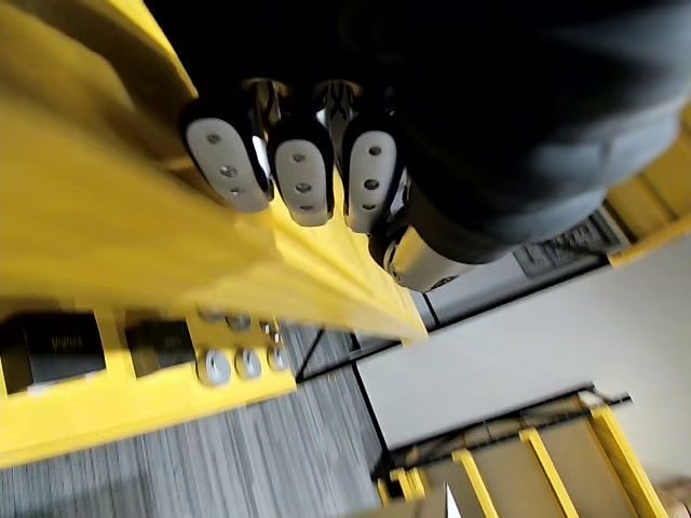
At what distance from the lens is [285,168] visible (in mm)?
88

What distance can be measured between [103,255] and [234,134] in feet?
0.30

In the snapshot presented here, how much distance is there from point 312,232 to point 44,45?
0.13m

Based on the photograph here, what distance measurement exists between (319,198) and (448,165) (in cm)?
4.2

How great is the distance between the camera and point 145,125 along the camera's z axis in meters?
0.10

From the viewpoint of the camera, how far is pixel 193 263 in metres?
0.16

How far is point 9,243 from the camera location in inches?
4.29

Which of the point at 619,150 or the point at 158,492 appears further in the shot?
the point at 158,492

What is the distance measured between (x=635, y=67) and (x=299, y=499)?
1.45m

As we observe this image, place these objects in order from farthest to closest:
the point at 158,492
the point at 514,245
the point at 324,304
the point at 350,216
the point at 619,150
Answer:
the point at 158,492, the point at 324,304, the point at 350,216, the point at 514,245, the point at 619,150

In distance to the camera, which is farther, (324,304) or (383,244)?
(324,304)

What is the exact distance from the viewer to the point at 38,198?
0.09 metres

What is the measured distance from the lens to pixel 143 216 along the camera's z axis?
0.11 metres

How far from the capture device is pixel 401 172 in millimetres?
86

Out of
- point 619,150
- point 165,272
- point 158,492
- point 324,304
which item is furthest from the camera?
point 158,492

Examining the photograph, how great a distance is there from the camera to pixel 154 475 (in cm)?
75.2

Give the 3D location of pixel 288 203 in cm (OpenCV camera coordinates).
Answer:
(-2.0, -2.0, 9.9)

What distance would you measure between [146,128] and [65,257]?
68 millimetres

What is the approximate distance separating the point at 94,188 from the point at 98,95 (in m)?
0.03

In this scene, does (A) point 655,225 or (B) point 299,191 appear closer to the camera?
(B) point 299,191

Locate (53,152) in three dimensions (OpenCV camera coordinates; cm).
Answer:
(-7.4, -2.8, 8.0)

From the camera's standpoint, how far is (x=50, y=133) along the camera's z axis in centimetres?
7.5

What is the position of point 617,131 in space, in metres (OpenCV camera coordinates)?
(0.044, -0.023, 0.055)
